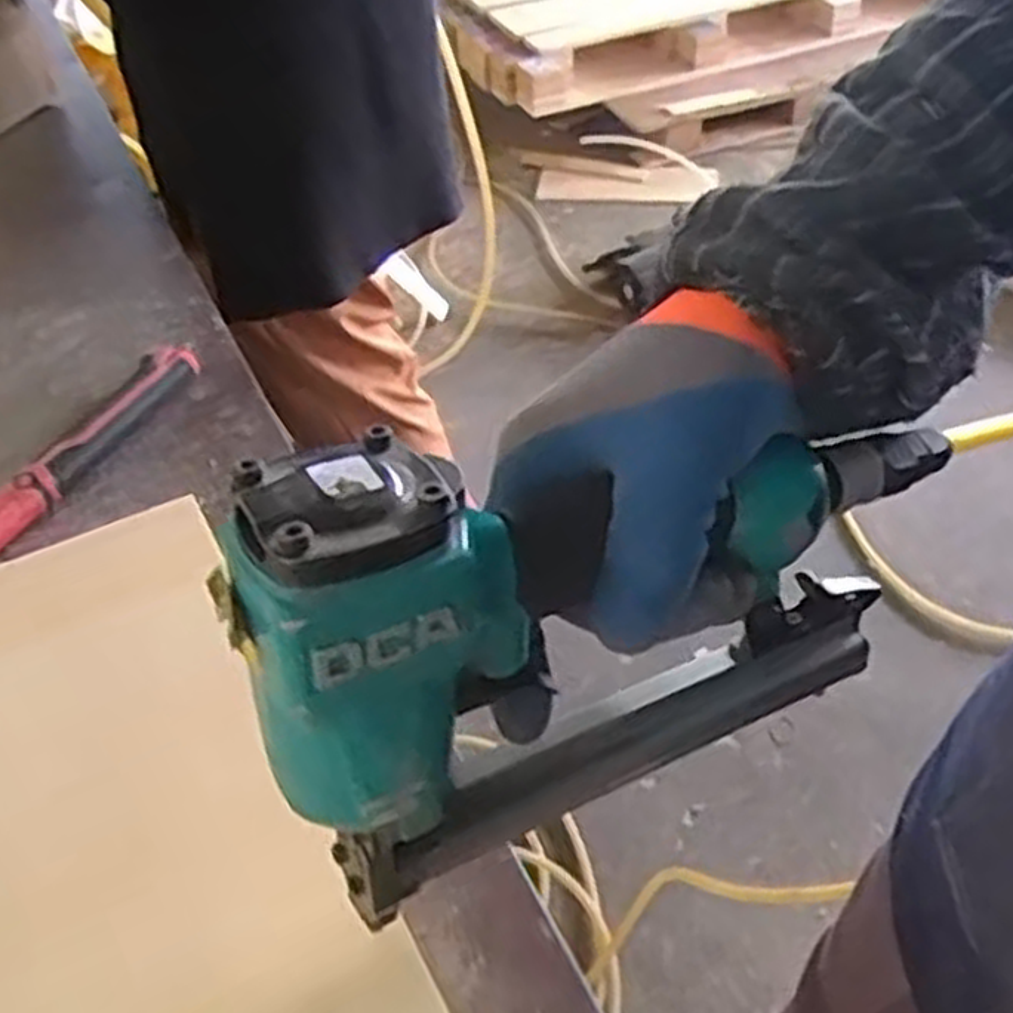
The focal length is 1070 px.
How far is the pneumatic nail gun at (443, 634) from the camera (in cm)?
34.3
